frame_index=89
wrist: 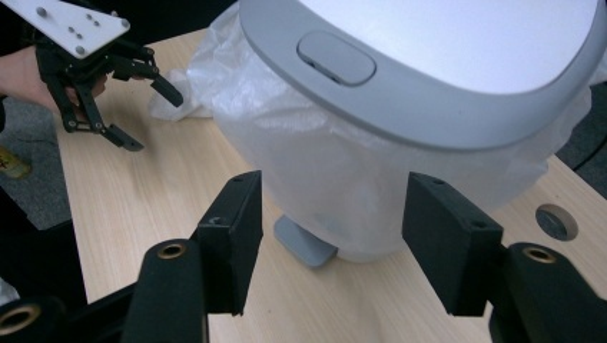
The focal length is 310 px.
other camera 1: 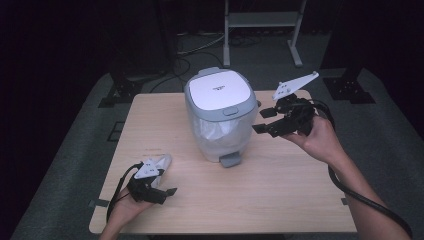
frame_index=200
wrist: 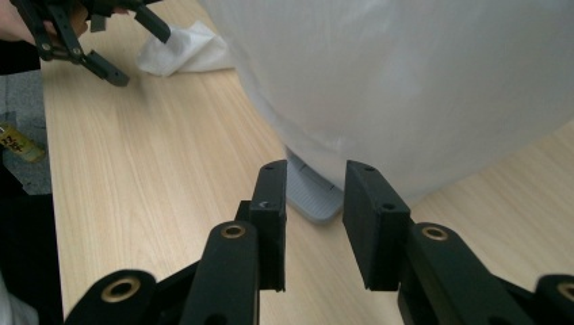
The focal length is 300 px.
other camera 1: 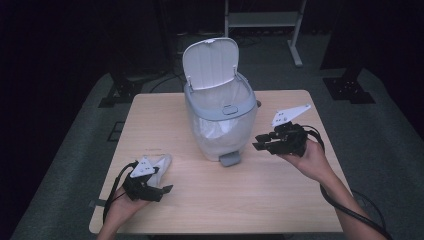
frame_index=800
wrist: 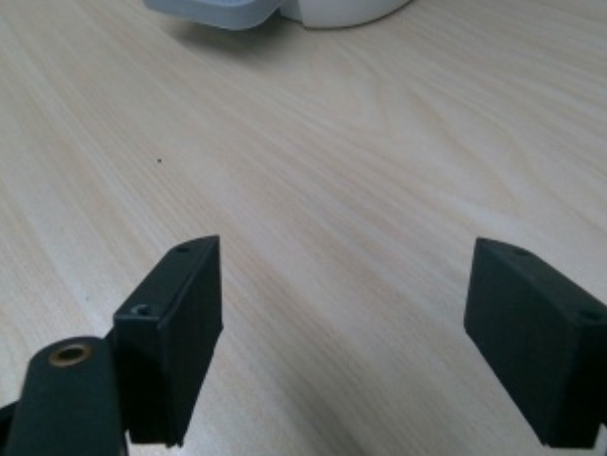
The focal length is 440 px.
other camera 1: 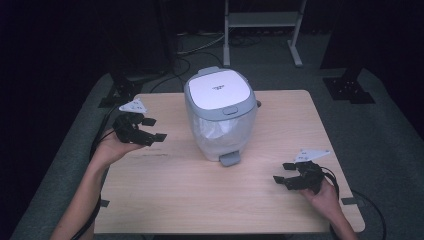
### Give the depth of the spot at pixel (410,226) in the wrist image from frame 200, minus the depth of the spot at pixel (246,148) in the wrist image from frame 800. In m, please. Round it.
-0.10 metres

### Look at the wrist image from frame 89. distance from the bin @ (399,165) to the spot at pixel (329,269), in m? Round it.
0.23 metres

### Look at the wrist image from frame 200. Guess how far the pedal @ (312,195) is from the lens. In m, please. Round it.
0.26 metres

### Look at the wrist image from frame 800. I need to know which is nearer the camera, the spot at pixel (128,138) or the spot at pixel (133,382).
the spot at pixel (133,382)

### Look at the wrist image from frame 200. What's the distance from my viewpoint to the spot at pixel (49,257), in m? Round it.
0.35 metres

